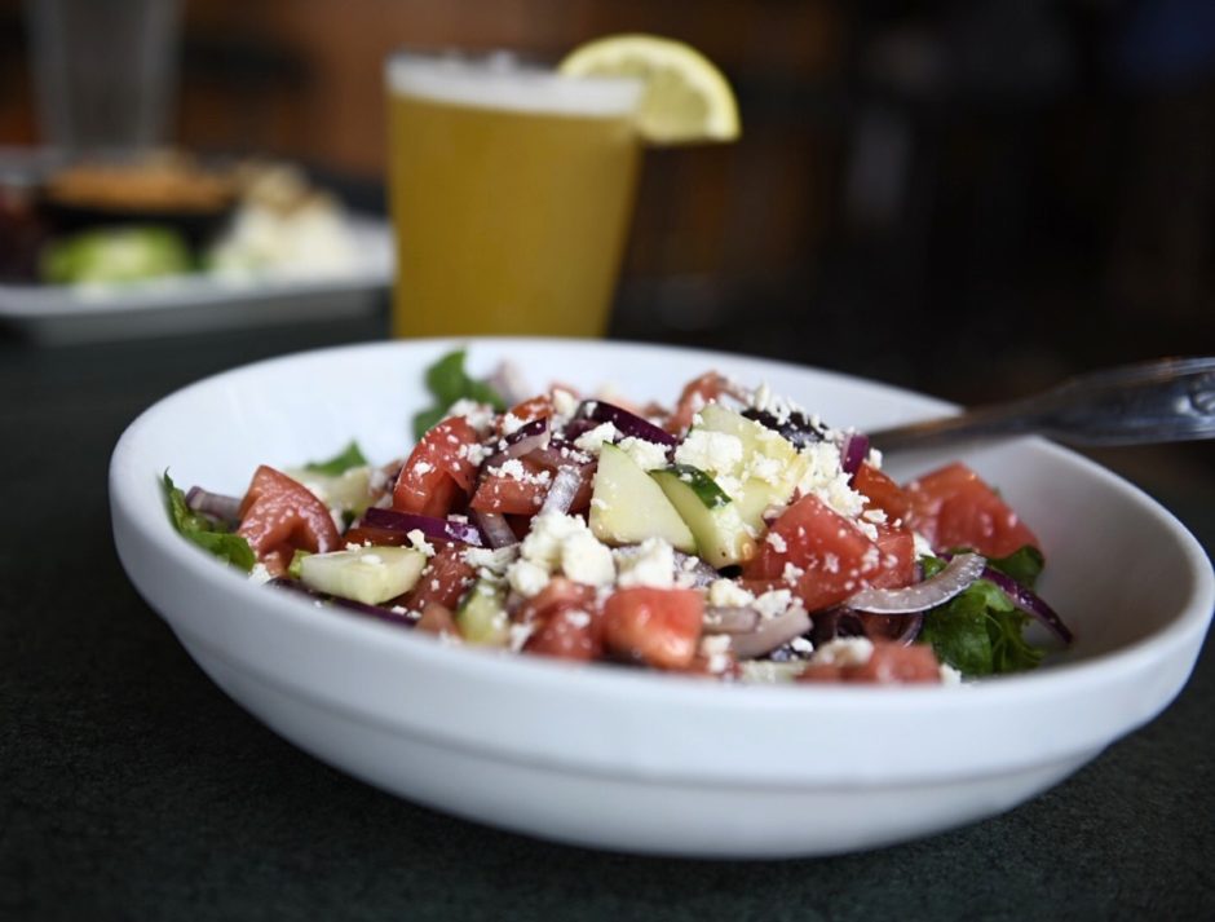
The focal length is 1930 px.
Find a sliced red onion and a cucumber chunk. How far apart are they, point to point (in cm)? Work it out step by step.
Sliced red onion: at (345, 603), depth ≈ 38.6 cm
Cucumber chunk: at (363, 573), depth ≈ 38.2 cm
Gap across the image ≈ 0.7 cm
Depth gap = 38.6 - 38.2 = 0.4 cm
Straight-line distance = sqrt(gap across the image^2 + depth gap^2) = sqrt(0.7^2 + 0.4^2) = 0.8 cm
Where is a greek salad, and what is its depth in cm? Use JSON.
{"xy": [649, 539], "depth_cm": 38.7}
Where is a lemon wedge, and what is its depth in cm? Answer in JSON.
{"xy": [666, 87], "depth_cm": 61.9}
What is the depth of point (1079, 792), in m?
0.402
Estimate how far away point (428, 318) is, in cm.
64.1
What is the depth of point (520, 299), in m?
0.628
